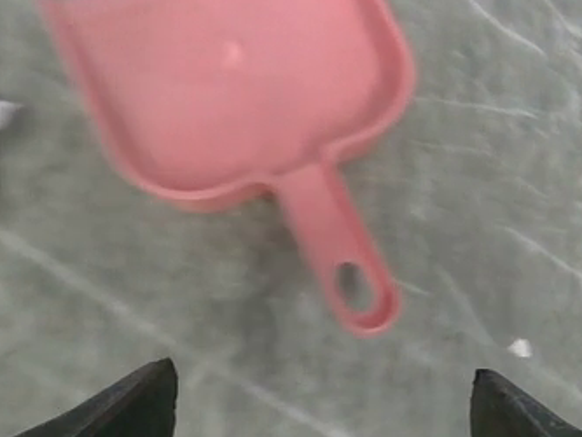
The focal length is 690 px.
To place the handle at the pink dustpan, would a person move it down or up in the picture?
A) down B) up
B)
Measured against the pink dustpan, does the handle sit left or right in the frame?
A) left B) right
B)
